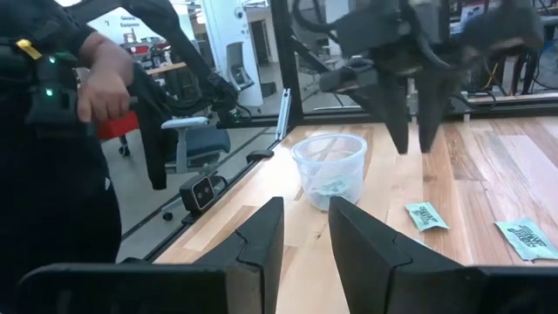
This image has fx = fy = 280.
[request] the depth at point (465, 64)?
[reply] 23.1 cm
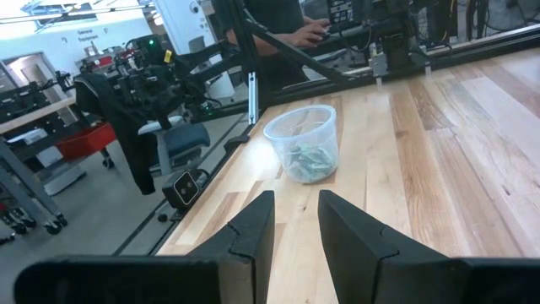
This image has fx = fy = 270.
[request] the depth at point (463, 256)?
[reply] 22.7 cm
